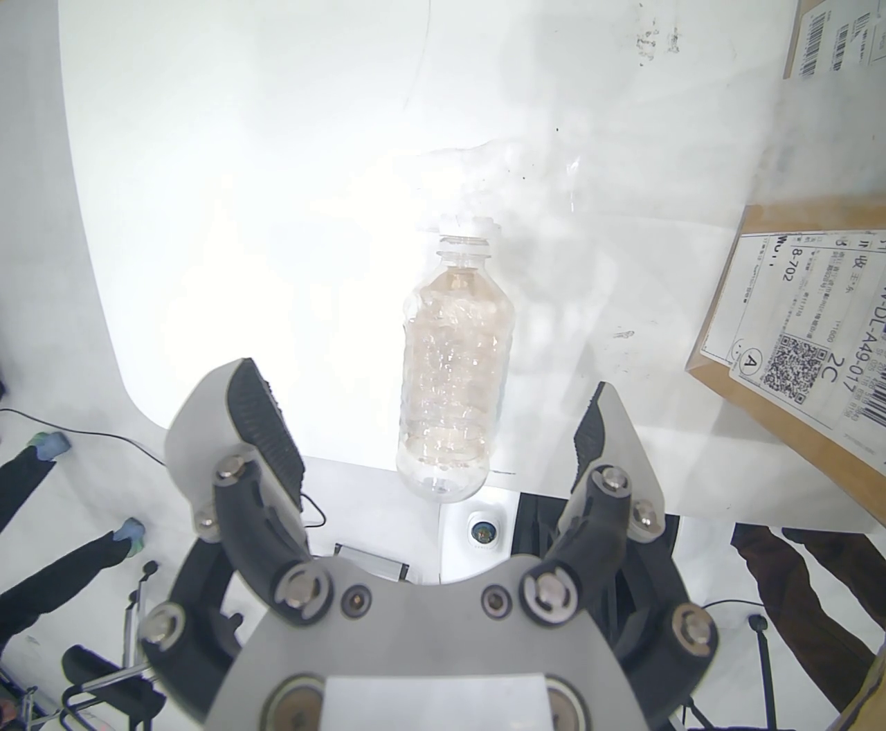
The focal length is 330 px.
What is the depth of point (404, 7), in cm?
17.5
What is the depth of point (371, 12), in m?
0.178
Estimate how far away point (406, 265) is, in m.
0.230
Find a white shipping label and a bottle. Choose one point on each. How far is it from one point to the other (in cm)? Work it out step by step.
White shipping label: pixel (770, 331), depth: about 16.5 cm
Bottle: pixel (459, 318), depth: about 18.1 cm
Offset in the image plane: about 16.5 cm
Depth offset = 18.1 - 16.5 = 1.6 cm
Total distance = sqrt(offset in the image plane^2 + depth offset^2) = sqrt(16.5^2 + 1.6^2) = 16.6 cm
